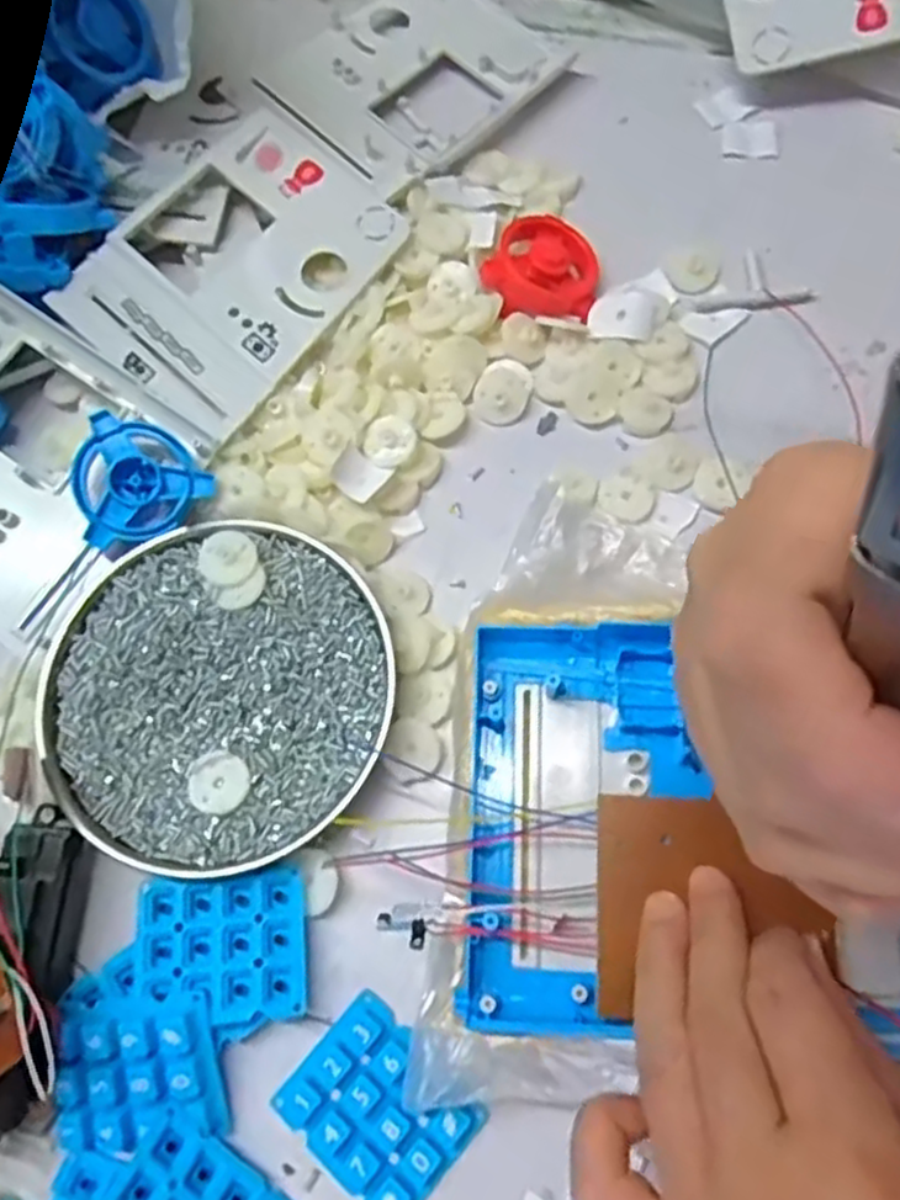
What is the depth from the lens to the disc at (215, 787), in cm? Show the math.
Edge pixels: (219, 750), (219, 816)
Real span parallel to the image plane ≈ 2.5 cm
Apparent span = 816 - 750 = 66 px
Focal length ≈ 870 px
Distance from the camera = focal length · real span / apparent span = 870 · 2.5 / 66 = 33.0 cm
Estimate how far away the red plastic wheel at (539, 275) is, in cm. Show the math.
Edge pixels: (478, 273), (601, 273)
Real span parallel to the image plane ≈ 5.5 cm
Apparent span = 601 - 478 = 123 px
Distance from the camera = focal length · real span / apparent span = 870 · 5.5 / 123 = 38.9 cm
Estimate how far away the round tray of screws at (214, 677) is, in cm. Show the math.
Edge pixels: (205, 521), (205, 880)
Real span parallel to the image plane ≈ 13.8 cm
Apparent span = 880 - 521 = 359 px
Distance from the camera = focal length · real span / apparent span = 870 · 13.8 / 359 = 33.4 cm
